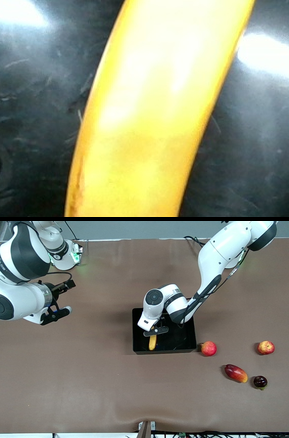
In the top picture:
further back: the spot at pixel (266, 208) or the banana near (150, 176) ... spot at pixel (266, 208)
the spot at pixel (78, 82) depth from viewpoint (millimeters) ... 144
the spot at pixel (32, 110) vs the spot at pixel (153, 121) closest ... spot at pixel (153, 121)
measured depth of the spot at pixel (276, 126) (millimeters) ... 142
depth to the spot at pixel (150, 180) (millimeters) ... 102
